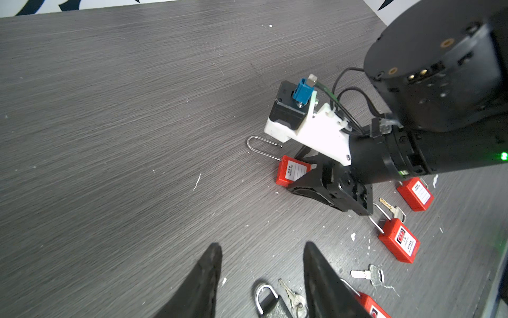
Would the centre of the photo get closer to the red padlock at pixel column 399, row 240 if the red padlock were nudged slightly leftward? Yes.
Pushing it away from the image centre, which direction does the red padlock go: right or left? Right.
